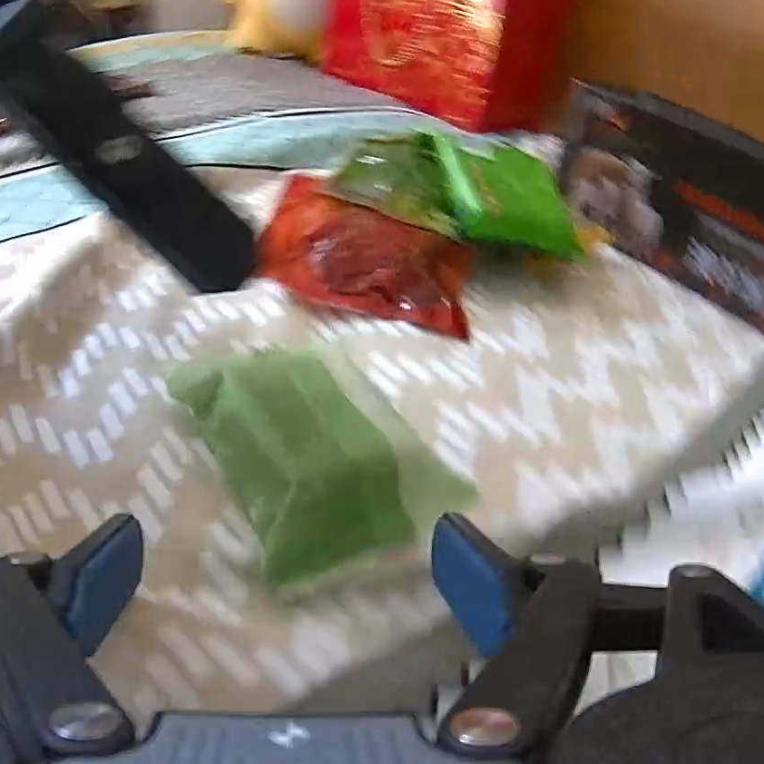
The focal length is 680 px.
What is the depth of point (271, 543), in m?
0.158
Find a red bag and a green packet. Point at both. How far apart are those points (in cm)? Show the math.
Red bag: pixel (348, 257), depth ≈ 26.2 cm
Green packet: pixel (505, 195), depth ≈ 27.6 cm
Gap across the image ≈ 7.8 cm
Depth gap = 27.6 - 26.2 = 1.4 cm
Total distance = sqrt(gap across the image^2 + depth gap^2) = sqrt(7.8^2 + 1.4^2) = 7.9 cm
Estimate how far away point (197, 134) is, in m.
0.411
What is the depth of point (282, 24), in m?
0.635
